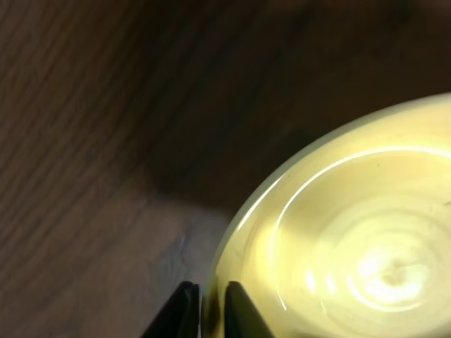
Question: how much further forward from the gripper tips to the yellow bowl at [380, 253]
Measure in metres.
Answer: 0.023 m

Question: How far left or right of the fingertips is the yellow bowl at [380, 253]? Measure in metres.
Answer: 0.059 m to the right

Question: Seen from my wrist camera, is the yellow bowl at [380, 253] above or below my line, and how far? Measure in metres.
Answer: 0.003 m up

